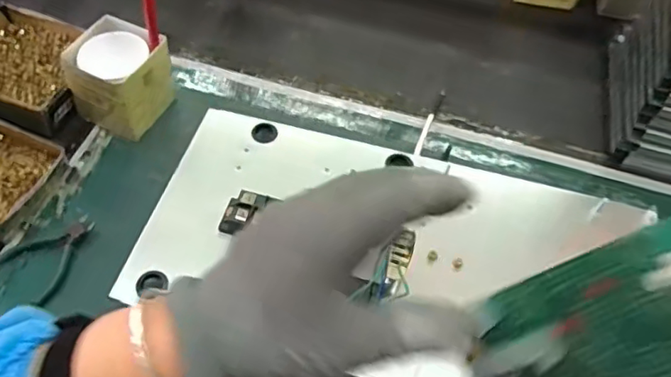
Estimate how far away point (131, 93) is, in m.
0.730
